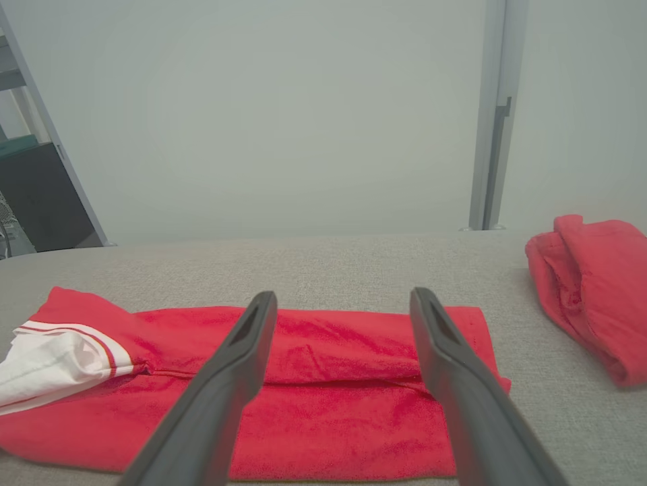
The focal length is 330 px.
- Is it the spot at [141, 326] or the spot at [613, 181] that's farther from the camera?
- the spot at [613, 181]
- Need depth of the spot at [105, 327] from the camera.
- 28.5 cm
- Camera-wise, the spot at [259, 225] or the spot at [594, 239], which is closer?
- the spot at [594, 239]
- what depth is the spot at [298, 44] at
- 65.5 cm
- Let me know the depth of the spot at [637, 224].
- 67.9 cm
- Distance of the spot at [594, 239] relative to the spot at [613, 181]?
- 53.9 cm
